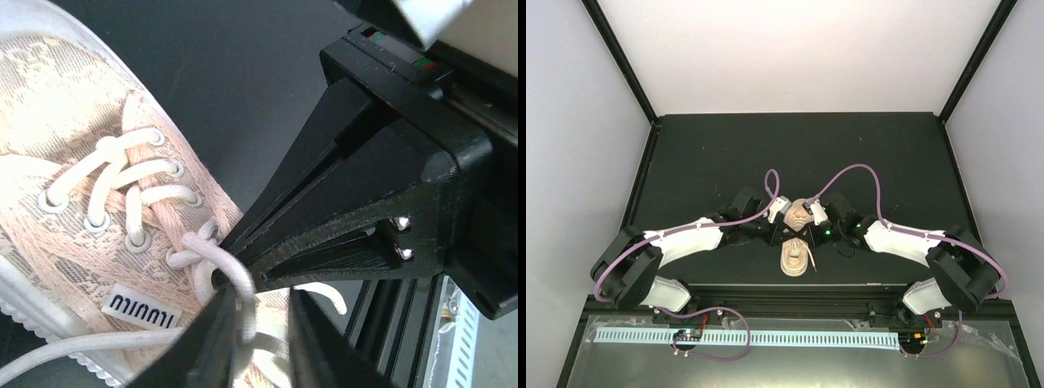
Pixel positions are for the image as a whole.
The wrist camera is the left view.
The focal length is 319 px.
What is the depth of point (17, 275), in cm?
10.1
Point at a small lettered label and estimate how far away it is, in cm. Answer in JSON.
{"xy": [141, 309], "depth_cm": 10.6}
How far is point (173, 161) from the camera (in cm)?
13.3
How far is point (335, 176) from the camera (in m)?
0.090
